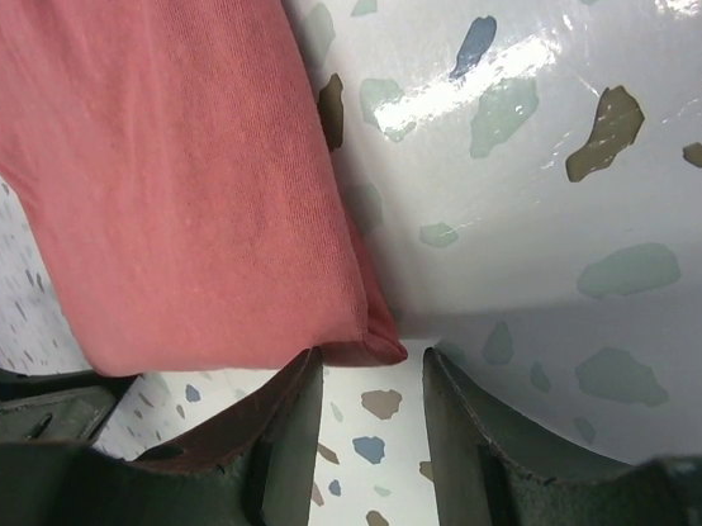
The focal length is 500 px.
### fingertips to the red cloth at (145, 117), forward component along the gripper's axis only?
7.0 cm

### What lateral correction lines the TCP up with the red cloth?
Left: 7.5 cm

